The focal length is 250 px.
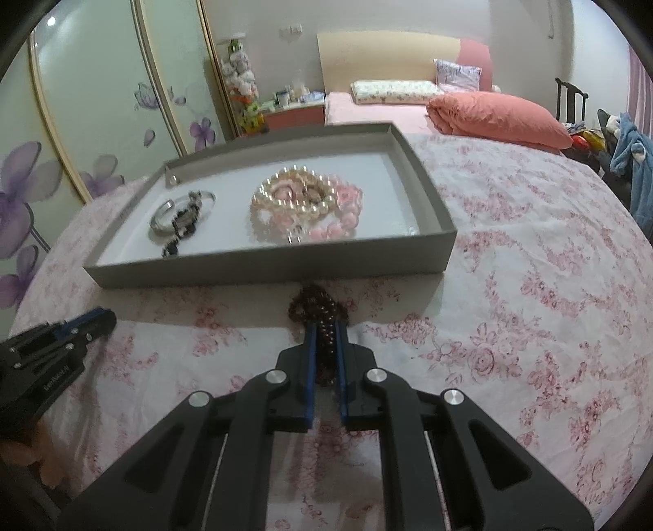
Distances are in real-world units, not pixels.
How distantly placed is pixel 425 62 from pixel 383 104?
704mm

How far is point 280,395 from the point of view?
7.0cm

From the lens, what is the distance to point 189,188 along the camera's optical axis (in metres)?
0.29

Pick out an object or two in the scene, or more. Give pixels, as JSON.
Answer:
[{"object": "dark red bead bracelet", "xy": [319, 304]}]

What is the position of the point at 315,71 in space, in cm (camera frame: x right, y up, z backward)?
(-8.3, 159.8, -160.2)

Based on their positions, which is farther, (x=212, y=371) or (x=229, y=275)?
(x=229, y=275)

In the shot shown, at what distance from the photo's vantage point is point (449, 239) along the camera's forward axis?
0.13 m

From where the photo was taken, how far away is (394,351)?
0.12m

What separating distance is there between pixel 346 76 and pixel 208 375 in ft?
7.08

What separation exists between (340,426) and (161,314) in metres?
0.15

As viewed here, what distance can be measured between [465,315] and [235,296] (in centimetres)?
14.7

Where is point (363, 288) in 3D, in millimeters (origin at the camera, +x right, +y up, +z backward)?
(23, -13, -153)

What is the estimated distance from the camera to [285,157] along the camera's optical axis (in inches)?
11.32

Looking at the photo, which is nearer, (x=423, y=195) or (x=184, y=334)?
(x=184, y=334)

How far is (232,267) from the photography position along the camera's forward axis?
150 mm

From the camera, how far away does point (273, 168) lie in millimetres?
276

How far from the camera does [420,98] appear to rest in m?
1.32

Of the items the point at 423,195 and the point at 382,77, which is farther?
the point at 382,77
